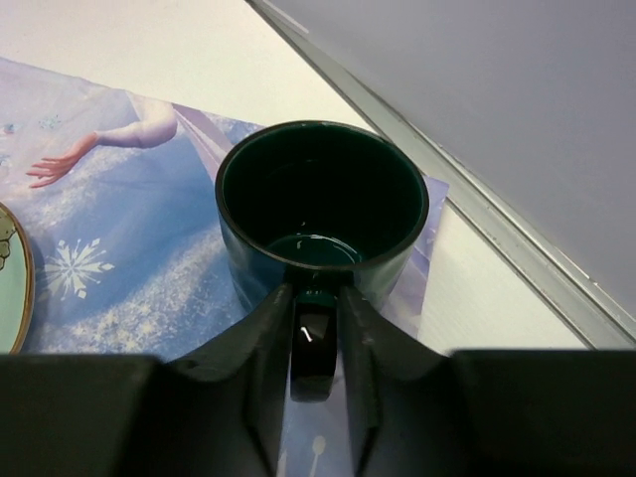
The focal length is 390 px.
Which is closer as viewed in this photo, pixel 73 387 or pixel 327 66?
pixel 73 387

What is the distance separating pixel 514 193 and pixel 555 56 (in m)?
0.093

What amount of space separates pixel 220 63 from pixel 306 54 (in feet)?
0.283

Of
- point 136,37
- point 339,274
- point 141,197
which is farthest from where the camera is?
point 136,37

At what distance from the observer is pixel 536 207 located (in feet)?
0.875

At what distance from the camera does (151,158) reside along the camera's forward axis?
0.273 m

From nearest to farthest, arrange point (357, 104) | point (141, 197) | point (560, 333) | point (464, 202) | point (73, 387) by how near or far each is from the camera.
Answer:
1. point (73, 387)
2. point (560, 333)
3. point (141, 197)
4. point (464, 202)
5. point (357, 104)

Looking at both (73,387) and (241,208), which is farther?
(241,208)

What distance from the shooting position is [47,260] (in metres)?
0.222

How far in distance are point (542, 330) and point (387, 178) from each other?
13.7 cm

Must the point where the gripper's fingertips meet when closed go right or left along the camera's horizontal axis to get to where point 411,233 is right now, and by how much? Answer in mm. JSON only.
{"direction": "right", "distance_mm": 37}

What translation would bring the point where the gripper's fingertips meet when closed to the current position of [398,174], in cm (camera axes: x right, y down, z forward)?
(3.8, -4.9, 2.9)

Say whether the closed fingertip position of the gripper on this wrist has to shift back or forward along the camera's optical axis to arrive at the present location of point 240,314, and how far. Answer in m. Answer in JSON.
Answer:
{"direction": "forward", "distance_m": 0.065}

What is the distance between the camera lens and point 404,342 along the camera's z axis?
0.290 ft

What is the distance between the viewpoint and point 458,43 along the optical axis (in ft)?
0.865

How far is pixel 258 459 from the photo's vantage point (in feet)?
0.260

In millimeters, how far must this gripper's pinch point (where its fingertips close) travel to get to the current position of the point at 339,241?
75

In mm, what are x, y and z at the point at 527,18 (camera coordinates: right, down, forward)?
(121, -124, 219)

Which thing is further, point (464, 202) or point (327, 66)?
point (327, 66)

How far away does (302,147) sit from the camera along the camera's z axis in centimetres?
19.3

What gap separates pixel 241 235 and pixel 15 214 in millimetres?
186

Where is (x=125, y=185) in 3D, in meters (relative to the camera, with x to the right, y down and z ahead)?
(-0.125, -0.034, 0.258)

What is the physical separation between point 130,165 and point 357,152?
167mm

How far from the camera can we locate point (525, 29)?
0.730 feet

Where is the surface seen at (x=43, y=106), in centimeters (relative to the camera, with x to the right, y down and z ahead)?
(-20.9, -10.0, 29.7)

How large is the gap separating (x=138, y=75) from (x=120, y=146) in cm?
9.5

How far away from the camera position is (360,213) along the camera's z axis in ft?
0.672
